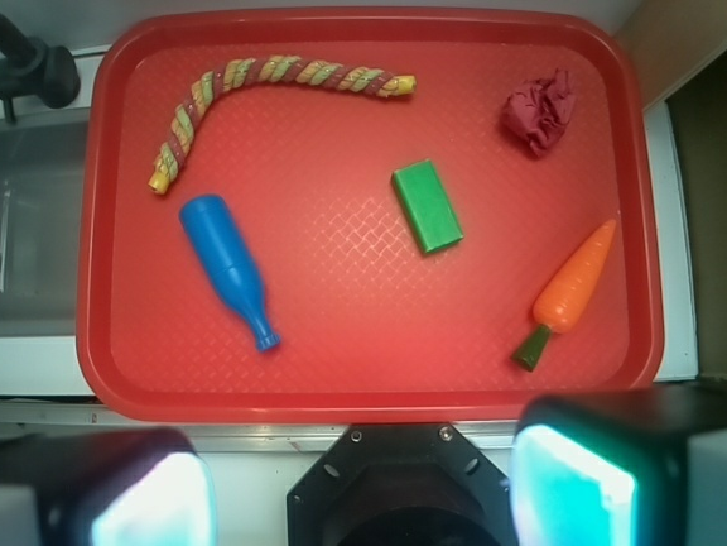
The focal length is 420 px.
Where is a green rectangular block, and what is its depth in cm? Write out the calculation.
Position in the image: (425, 207)
Endpoints: (409, 166), (445, 248)
Apparent size = √((445 − 409)² + (248 − 166)²) = 90 px
Actual size ≈ 6.2 cm
Depth = focal length × actual size ÷ apparent size = 420 × 6.2 ÷ 90 = 28.9 cm
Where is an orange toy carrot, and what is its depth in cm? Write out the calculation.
Position in the image: (568, 290)
Endpoints: (549, 281), (586, 306)
Apparent size = √((586 − 549)² + (306 − 281)²) = 45 px
Actual size ≈ 3.0 cm
Depth = focal length × actual size ÷ apparent size = 420 × 3.0 ÷ 45 = 28.0 cm
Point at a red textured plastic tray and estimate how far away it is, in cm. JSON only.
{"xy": [362, 393], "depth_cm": 29.0}
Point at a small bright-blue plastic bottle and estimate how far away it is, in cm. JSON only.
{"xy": [230, 266], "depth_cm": 26.5}
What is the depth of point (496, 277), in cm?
29.8
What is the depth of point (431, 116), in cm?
30.7
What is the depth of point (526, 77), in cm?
31.0
